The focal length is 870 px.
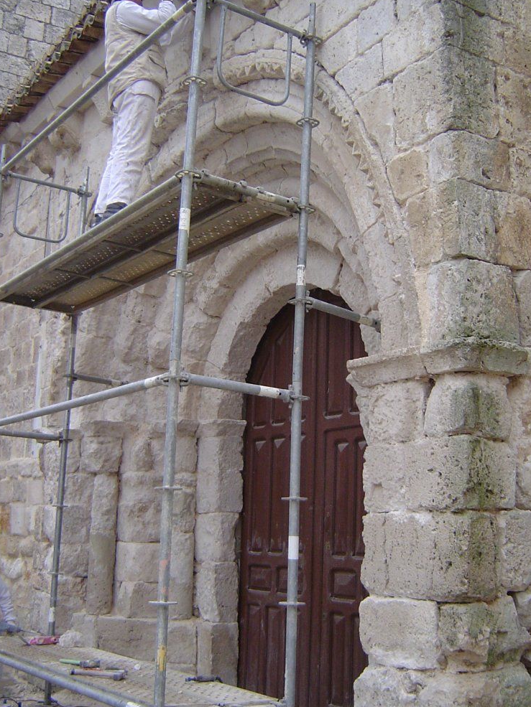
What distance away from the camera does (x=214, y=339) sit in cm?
549

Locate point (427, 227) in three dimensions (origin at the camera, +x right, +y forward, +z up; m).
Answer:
(0.61, 3.28, 0.47)

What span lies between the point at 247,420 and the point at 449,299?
250cm

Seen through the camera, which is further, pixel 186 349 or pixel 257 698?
pixel 186 349

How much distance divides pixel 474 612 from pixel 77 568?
3187mm

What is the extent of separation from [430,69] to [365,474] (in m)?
1.59

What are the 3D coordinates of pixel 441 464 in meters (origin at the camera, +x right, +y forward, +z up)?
(0.62, 3.08, -0.39)

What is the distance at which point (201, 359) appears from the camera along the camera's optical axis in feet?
18.0

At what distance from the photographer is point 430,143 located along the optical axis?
3.31 m

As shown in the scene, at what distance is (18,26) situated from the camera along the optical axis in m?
8.26

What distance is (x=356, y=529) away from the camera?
4451mm

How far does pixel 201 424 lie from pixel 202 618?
1161 millimetres

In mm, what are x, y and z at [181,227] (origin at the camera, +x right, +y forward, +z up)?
(-311, 3230, 465)

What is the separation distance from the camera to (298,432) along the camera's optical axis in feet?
10.8

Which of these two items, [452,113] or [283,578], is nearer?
[452,113]

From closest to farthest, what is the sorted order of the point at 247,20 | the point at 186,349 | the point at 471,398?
the point at 471,398 < the point at 247,20 < the point at 186,349

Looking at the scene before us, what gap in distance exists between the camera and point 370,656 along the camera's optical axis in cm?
327

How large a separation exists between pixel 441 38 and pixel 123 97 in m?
1.96

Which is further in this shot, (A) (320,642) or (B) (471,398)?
(A) (320,642)

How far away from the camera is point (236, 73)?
14.4 ft

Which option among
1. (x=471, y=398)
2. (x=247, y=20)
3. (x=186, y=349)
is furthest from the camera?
(x=186, y=349)

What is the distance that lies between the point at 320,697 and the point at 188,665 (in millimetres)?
949

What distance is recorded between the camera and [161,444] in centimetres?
563
